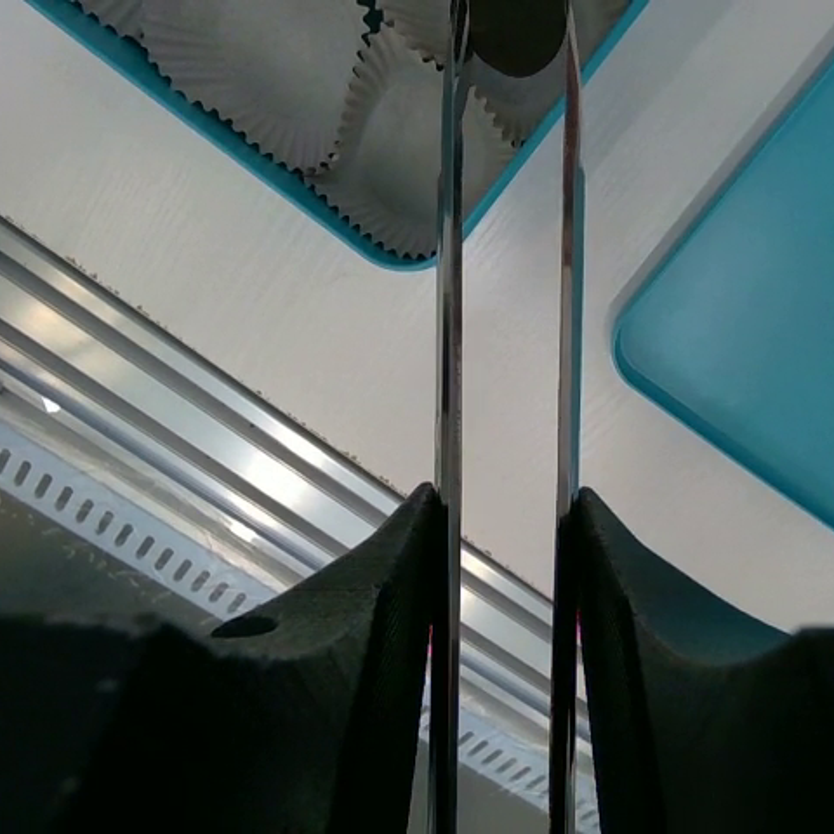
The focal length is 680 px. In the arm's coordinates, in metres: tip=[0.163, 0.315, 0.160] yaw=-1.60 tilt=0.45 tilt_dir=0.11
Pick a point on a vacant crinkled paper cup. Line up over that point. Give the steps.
Vacant crinkled paper cup: at (270, 65)
Going straight down, the gripper lands at: (537, 314)
Offset right in the image ≈ -0.097 m
Offset up in the image ≈ 0.092 m
Image right, in the arm's axes = (cos(yaw), sin(yaw)) = (cos(-1.60), sin(-1.60)) = (-0.029, -1.000)
Image up, in the arm's axes = (-sin(yaw), cos(yaw)) = (1.000, -0.029)
Move = offset right · image right + offset up · image up = -0.097 · (-0.029, -1.000) + 0.092 · (1.000, -0.029) = (0.095, 0.094) m
Target = tip + move = (0.163, 0.315) + (0.095, 0.094) = (0.258, 0.409) m
Length of the move = √(0.095² + 0.094²) = 0.134 m
Lined up to begin with (within 0.02 m)? 0.134 ≥ 0.02, so no
